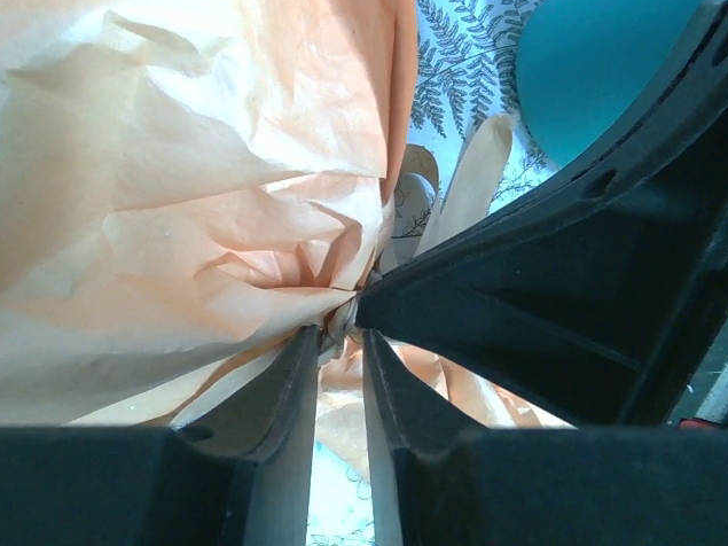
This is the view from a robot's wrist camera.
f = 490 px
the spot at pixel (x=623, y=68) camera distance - 8.4 inches
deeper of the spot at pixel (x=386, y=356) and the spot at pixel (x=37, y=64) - the spot at pixel (x=386, y=356)
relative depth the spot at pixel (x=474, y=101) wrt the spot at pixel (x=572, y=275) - 4.9 inches
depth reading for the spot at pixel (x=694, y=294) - 4.1 inches
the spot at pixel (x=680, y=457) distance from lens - 1.3 inches
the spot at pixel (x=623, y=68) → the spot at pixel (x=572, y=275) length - 5.4 inches
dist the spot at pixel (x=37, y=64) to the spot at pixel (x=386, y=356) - 3.5 inches
